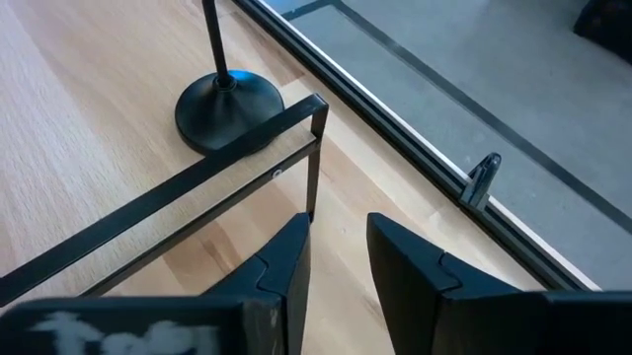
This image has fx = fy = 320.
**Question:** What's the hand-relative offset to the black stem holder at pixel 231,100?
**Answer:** Left 2.4 inches, up 1.2 inches and forward 3.9 inches

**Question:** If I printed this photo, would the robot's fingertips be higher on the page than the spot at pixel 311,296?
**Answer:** Yes

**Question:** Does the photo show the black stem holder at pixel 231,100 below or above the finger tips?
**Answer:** Above

